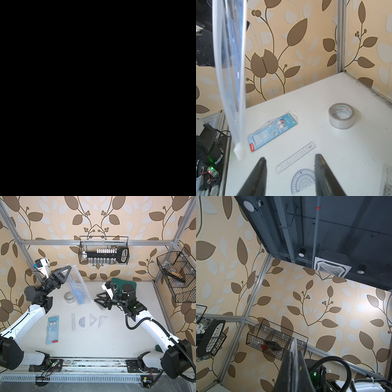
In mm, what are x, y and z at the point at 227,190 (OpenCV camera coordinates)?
(-219, 283, 407)

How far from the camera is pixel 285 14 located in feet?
1.956

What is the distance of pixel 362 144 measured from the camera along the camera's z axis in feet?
1.428

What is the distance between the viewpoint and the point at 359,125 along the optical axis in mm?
493

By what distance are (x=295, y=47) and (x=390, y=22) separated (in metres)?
0.420

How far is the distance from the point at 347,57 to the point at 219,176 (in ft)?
2.755

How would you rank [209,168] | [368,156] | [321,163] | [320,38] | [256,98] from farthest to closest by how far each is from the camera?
[256,98] > [320,38] > [209,168] > [368,156] > [321,163]

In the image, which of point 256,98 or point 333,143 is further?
point 256,98

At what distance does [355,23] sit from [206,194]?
2.979 feet

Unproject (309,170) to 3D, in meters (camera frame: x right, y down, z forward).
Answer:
(0.048, 0.212, 0.401)

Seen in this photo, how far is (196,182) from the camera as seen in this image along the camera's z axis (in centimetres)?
42.9

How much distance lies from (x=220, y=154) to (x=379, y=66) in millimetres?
768

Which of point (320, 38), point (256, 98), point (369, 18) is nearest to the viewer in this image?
point (369, 18)

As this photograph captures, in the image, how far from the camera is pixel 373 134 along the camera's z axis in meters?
0.453

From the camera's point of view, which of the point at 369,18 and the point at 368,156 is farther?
the point at 369,18

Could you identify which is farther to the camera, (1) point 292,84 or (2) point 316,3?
(1) point 292,84

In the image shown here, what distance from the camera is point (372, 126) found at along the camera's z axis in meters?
0.479

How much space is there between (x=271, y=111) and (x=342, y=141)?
14.41 inches

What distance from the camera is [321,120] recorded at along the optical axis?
0.545 m

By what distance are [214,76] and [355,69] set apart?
0.791 metres

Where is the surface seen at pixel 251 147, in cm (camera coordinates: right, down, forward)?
(-17.5, 18.7, 51.0)

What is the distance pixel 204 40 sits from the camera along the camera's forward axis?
218 millimetres

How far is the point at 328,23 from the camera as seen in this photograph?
694 mm
